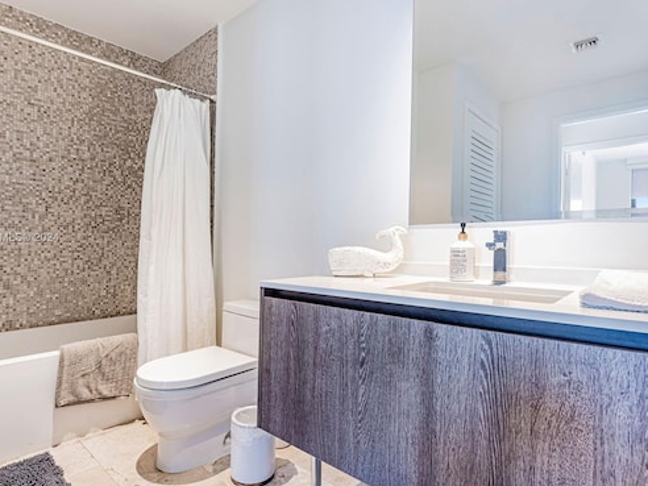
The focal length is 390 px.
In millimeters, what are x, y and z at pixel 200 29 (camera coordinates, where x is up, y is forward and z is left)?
(1367, 2438, 791)

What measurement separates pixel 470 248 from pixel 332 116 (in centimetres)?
88

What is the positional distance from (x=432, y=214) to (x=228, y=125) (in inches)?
57.4

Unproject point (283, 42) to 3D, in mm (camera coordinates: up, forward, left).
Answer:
(1042, 1995, 211)

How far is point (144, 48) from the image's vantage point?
2.64 metres

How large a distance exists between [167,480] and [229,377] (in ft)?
1.43

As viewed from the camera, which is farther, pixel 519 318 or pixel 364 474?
pixel 364 474

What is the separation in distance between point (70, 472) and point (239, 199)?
1471 millimetres

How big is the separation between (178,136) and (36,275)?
120 centimetres

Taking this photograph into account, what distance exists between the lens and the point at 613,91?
1.13 m

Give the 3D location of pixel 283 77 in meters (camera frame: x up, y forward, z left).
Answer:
(0.86, 1.99, 0.21)

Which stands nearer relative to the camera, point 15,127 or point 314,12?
point 314,12

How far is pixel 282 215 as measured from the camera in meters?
1.98

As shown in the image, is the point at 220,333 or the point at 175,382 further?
the point at 220,333

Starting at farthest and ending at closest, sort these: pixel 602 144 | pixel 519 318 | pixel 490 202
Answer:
pixel 490 202 → pixel 602 144 → pixel 519 318

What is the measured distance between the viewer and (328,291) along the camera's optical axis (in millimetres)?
1042

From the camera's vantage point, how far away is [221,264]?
2373mm

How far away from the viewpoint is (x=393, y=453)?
35.2 inches

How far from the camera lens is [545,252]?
1234 mm

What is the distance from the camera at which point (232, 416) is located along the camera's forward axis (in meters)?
1.54

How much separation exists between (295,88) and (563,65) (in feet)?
3.80

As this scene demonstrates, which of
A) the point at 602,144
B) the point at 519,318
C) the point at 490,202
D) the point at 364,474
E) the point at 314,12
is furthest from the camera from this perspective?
the point at 314,12

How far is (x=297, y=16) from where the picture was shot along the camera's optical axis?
1937 mm
